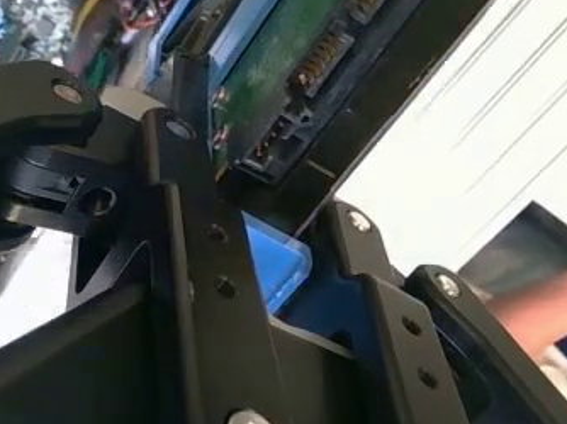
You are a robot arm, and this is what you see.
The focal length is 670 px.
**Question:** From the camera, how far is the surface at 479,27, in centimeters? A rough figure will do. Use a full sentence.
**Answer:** The camera is separated from the surface at 479,27 by 51 cm.

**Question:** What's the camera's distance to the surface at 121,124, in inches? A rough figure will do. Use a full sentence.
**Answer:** From the viewpoint of this photo, the surface at 121,124 is 4 in away.

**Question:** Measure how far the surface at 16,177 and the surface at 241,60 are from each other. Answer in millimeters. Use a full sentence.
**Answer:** Going straight from the surface at 16,177 to the surface at 241,60 covers 60 mm.

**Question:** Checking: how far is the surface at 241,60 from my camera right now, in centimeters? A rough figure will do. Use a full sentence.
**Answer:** The distance from the camera to the surface at 241,60 is 14 cm.

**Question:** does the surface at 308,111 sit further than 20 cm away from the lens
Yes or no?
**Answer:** No.

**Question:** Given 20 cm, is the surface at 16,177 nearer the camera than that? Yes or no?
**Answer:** Yes.

